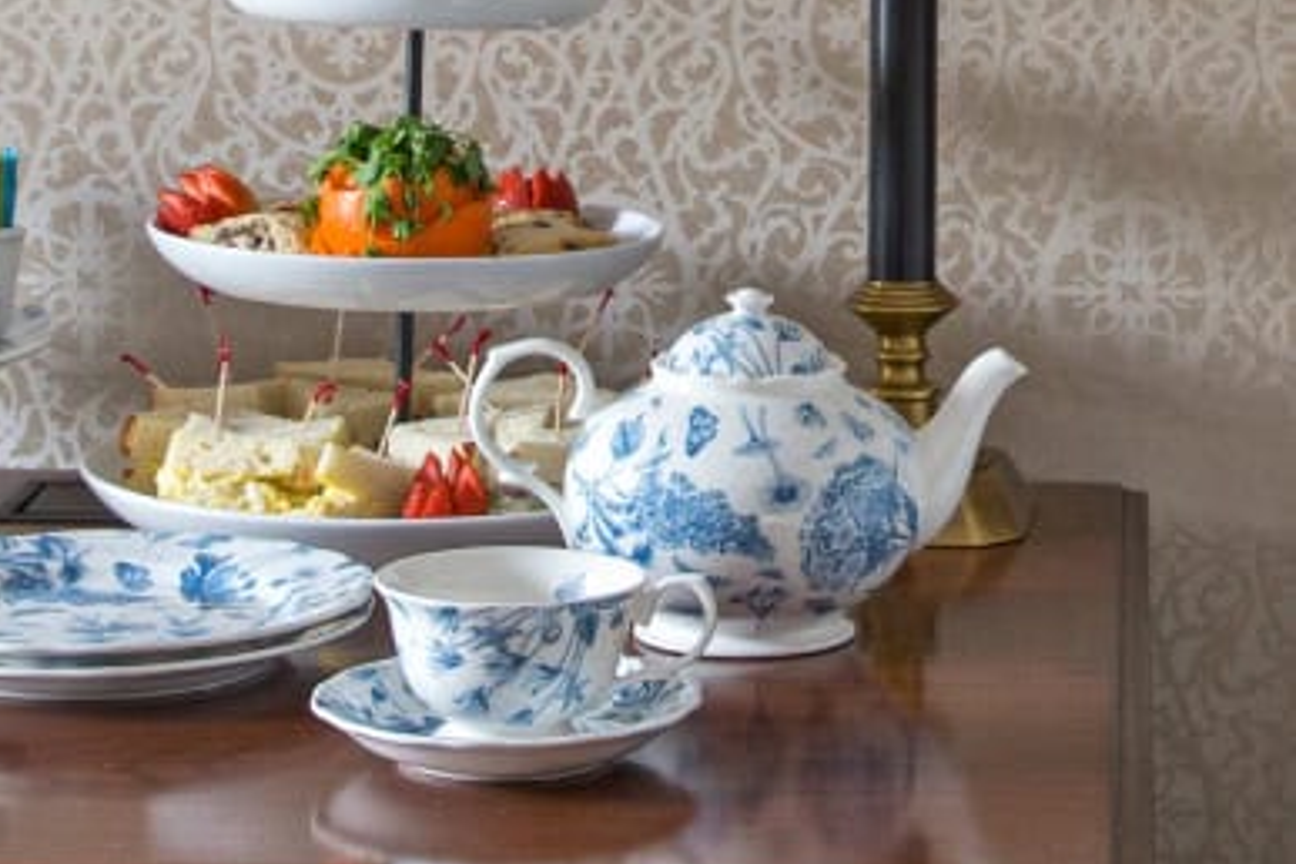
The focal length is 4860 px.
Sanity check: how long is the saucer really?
14 cm

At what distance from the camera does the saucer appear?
181 cm

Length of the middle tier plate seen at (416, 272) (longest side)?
21 cm

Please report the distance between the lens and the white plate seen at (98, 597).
205 cm

